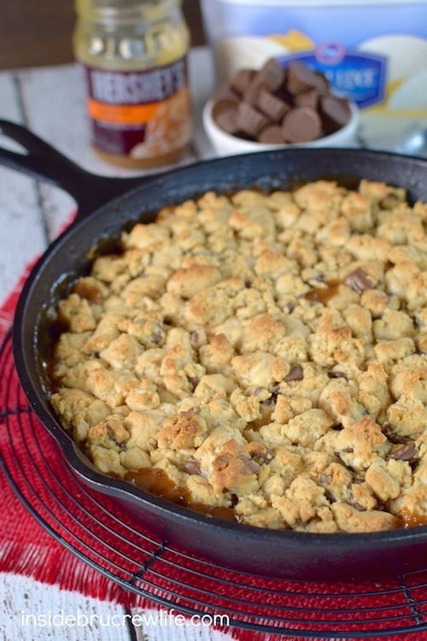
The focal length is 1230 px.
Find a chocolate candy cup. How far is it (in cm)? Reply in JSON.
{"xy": [304, 79], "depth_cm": 75.1}
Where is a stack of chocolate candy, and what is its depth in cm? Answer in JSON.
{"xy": [280, 104], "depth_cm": 74.8}
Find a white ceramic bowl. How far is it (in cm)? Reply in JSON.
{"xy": [248, 146], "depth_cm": 75.8}
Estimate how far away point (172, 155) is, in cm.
82.2
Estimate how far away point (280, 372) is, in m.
0.59
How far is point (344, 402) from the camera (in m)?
0.57
